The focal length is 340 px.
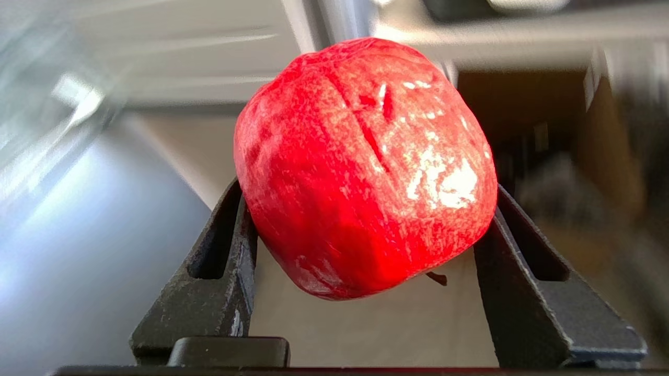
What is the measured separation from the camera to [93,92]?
49.4 centimetres

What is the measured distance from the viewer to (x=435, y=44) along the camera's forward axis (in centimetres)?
44.7

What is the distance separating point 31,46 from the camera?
42.1cm

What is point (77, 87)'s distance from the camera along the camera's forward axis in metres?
0.475

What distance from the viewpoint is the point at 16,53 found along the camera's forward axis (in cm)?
41.1

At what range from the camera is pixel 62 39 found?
1.453 feet

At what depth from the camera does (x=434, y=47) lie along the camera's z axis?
17.69 inches

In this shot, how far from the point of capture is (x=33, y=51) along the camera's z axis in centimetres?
42.3
